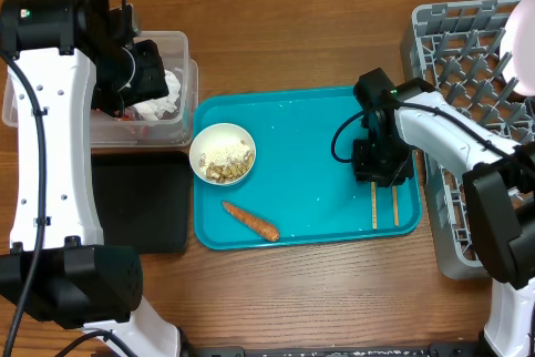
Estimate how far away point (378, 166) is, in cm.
81.9
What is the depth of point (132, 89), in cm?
62.5
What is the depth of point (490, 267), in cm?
53.8
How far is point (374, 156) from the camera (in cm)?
80.9
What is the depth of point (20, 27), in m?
0.453
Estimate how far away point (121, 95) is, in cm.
63.0
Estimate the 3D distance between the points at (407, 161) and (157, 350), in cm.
47.6
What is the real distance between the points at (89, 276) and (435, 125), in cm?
40.1
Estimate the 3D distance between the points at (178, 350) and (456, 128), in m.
0.463
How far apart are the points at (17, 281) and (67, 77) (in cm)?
17.7
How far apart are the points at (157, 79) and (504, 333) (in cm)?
53.8
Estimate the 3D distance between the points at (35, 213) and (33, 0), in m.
0.196
